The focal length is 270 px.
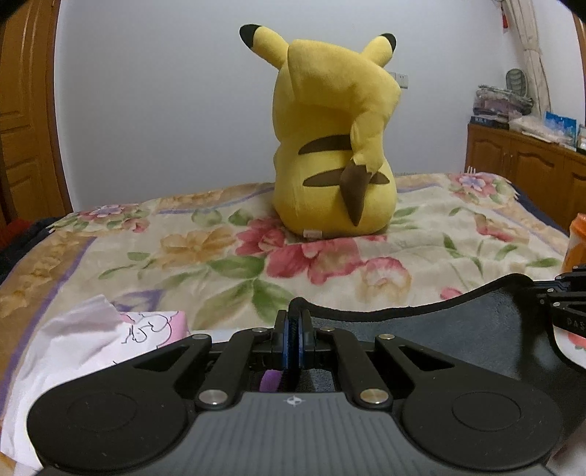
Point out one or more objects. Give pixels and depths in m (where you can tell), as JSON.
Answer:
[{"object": "big yellow plush toy", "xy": [333, 147], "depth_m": 0.418}, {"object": "dark grey-blue towel", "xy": [458, 333], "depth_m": 0.196}, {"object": "wooden cabinet", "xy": [527, 165]}, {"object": "floral bedspread", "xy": [205, 249], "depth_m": 0.451}]

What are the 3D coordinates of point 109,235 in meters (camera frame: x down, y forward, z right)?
(-0.037, 0.469, -0.389)

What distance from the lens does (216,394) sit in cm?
5.9

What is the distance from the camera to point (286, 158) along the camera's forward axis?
47.1 cm

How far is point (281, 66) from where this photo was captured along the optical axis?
0.46 m

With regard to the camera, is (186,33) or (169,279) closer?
(169,279)

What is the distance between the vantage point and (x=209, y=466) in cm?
3.6

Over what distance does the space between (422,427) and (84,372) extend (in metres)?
0.18

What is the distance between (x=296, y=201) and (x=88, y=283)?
0.37m

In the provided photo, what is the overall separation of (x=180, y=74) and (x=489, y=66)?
197.9cm

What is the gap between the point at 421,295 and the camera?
12.98 inches

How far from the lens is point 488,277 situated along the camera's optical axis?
34.9cm

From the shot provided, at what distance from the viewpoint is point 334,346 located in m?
0.09

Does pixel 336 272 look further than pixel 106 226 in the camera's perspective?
No

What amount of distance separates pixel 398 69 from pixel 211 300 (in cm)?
158.0

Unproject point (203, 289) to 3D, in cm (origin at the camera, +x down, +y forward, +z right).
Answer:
(4.9, 35.2, -12.6)

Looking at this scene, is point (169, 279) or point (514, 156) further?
point (514, 156)

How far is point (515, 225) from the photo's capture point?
526 mm
